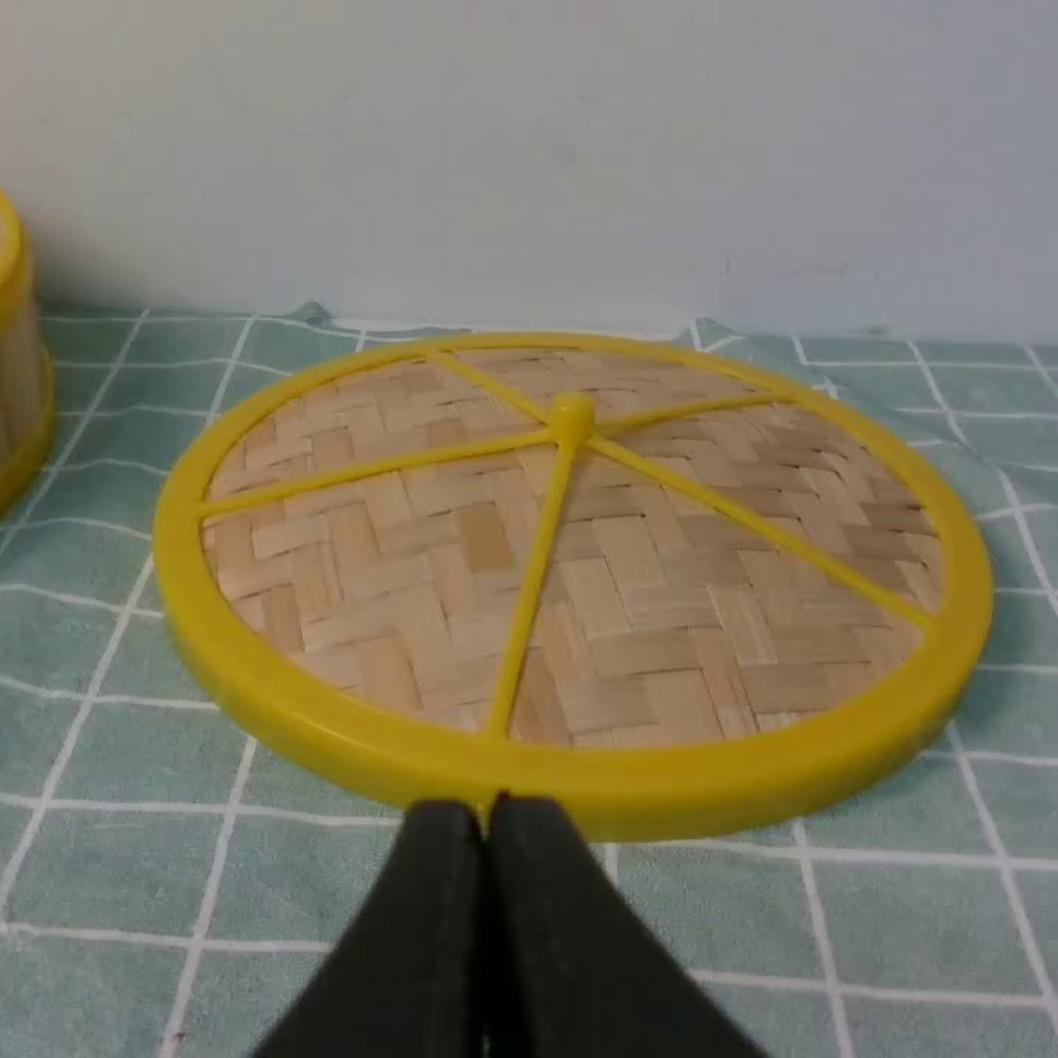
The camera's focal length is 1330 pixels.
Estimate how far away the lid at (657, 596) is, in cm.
39.2
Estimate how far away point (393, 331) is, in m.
0.571
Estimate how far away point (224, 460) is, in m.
0.446
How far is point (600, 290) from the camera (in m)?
0.567
